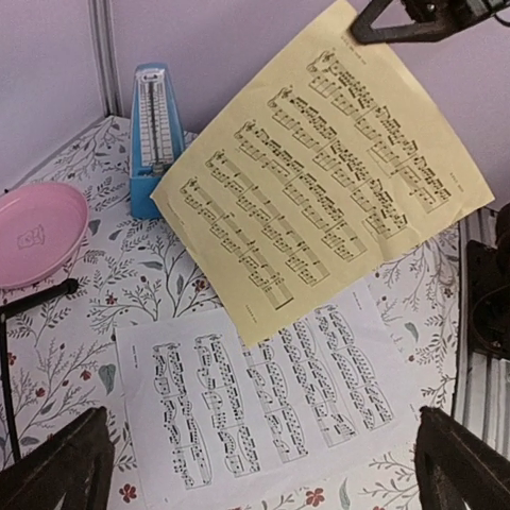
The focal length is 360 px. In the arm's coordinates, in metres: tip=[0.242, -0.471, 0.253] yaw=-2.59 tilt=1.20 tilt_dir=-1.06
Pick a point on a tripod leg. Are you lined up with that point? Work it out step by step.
Tripod leg: pixel (2, 319)
Going straight down, the gripper lands at: (235, 495)
Gap right in the image ~ -0.199 m
Gap up in the image ~ 0.097 m
Image right, in the arm's axes = (cos(yaw), sin(yaw)) = (cos(-2.59), sin(-2.59)) = (-0.852, -0.524)
Image up, in the arm's axes = (-sin(yaw), cos(yaw)) = (0.524, -0.852)
Move = gap right * image right + gap up * image up = -0.199 * (-0.852, -0.524) + 0.097 * (0.524, -0.852) = (0.220, 0.022) m
Target = tip + move = (0.242, -0.471) + (0.220, 0.022) = (0.462, -0.449) m
Distance to move = sqrt(0.220**2 + 0.022**2) = 0.221 m
Lined up (within 0.02 m)? 0.221 >= 0.02, so no
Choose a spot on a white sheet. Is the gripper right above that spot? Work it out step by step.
White sheet: pixel (255, 393)
Going straight down, the gripper lands at: (235, 495)
Gap right in the image ~ 0.017 m
Gap up in the image ~ 0.102 m
Image right, in the arm's axes = (cos(yaw), sin(yaw)) = (cos(-2.59), sin(-2.59)) = (-0.852, -0.524)
Image up, in the arm's axes = (-sin(yaw), cos(yaw)) = (0.524, -0.852)
Move = gap right * image right + gap up * image up = 0.017 * (-0.852, -0.524) + 0.102 * (0.524, -0.852) = (0.039, -0.096) m
Target = tip + move = (0.242, -0.471) + (0.039, -0.096) = (0.281, -0.567) m
Distance to move = sqrt(0.039**2 + (-0.096)**2) = 0.104 m
Lined up (within 0.02 m)? 0.104 >= 0.02, so no
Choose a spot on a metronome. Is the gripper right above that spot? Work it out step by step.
Metronome: pixel (152, 138)
Going straight down, the gripper lands at: (235, 495)
Gap right in the image ~ -0.125 m
Gap up in the image ~ 0.367 m
Image right, in the arm's axes = (cos(yaw), sin(yaw)) = (cos(-2.59), sin(-2.59)) = (-0.852, -0.524)
Image up, in the arm's axes = (-sin(yaw), cos(yaw)) = (0.524, -0.852)
Move = gap right * image right + gap up * image up = -0.125 * (-0.852, -0.524) + 0.367 * (0.524, -0.852) = (0.299, -0.247) m
Target = tip + move = (0.242, -0.471) + (0.299, -0.247) = (0.541, -0.718) m
Distance to move = sqrt(0.299**2 + (-0.247)**2) = 0.388 m
Lined up (within 0.02 m)? 0.388 >= 0.02, so no
